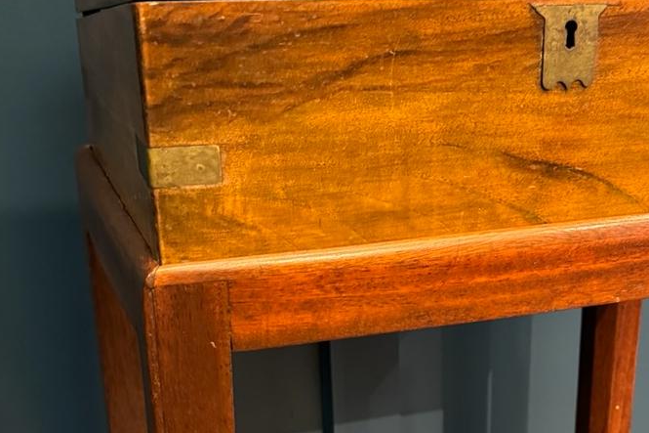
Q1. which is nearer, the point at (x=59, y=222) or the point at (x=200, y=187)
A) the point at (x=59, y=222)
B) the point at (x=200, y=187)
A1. B) the point at (x=200, y=187)

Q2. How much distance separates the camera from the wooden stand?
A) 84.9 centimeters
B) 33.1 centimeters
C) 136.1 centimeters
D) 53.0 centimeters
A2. A) 84.9 centimeters

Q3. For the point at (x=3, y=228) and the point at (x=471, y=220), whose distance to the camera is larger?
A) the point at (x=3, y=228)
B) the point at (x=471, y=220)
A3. A) the point at (x=3, y=228)

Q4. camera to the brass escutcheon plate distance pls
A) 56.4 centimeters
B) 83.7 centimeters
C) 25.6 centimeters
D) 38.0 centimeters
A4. B) 83.7 centimeters

